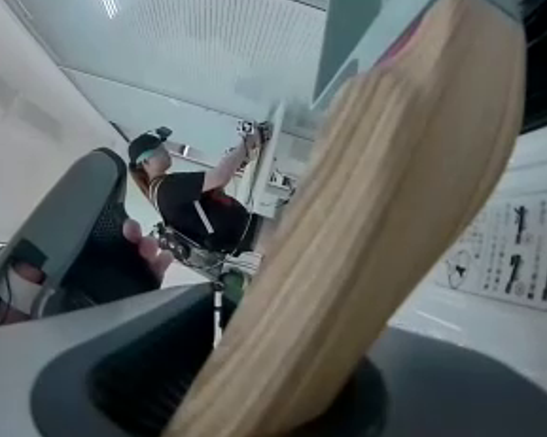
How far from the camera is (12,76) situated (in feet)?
5.54

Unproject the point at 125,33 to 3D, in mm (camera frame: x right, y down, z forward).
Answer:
(-679, -847, 1027)

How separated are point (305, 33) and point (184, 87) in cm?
89.1

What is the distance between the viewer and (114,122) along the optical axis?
251.6 centimetres

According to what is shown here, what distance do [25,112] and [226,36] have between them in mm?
2870

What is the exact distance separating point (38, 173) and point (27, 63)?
6.527 ft

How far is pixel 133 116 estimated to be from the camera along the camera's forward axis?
219.4cm

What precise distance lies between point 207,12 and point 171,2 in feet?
0.47

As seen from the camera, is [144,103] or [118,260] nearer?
[118,260]

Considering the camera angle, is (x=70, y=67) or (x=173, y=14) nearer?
(x=173, y=14)

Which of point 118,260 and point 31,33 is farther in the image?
point 31,33

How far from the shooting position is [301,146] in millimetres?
1920

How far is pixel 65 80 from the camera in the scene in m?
1.60

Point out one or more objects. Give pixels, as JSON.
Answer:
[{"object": "handle", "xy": [371, 203]}]

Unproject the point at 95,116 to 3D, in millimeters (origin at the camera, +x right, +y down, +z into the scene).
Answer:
(-1752, -956, 2346)

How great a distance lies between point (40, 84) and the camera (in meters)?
1.75

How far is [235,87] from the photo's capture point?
4.542 feet

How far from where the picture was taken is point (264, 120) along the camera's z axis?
172.1cm
